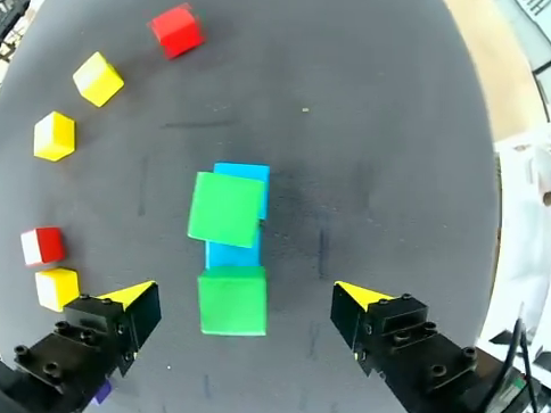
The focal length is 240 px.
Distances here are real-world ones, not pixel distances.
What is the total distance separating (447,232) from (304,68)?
18.3 centimetres

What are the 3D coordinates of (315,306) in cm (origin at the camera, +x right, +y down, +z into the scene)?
(3.0, 7.2, 16.3)

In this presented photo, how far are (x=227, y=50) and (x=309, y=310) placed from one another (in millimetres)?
211

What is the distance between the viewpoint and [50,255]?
0.430 ft

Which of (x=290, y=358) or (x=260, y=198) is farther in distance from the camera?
(x=290, y=358)

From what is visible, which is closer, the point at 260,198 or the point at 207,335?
the point at 260,198

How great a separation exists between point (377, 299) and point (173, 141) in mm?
160

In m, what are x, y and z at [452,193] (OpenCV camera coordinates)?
(0.158, -0.010, 0.172)

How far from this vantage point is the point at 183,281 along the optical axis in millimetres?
157

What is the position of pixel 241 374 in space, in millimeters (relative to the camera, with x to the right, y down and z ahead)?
(-24, 136, 158)

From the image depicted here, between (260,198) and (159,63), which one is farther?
(159,63)

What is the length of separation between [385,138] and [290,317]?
152mm

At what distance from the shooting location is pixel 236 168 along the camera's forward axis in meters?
0.13

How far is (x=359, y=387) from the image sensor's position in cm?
16.3

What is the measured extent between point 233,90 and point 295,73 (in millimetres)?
50

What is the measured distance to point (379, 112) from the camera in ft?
0.56

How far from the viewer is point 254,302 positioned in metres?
0.10

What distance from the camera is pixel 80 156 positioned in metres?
0.15

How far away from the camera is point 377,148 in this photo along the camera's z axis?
0.17 meters

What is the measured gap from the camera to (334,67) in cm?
16.8

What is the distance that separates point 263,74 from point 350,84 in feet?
0.23
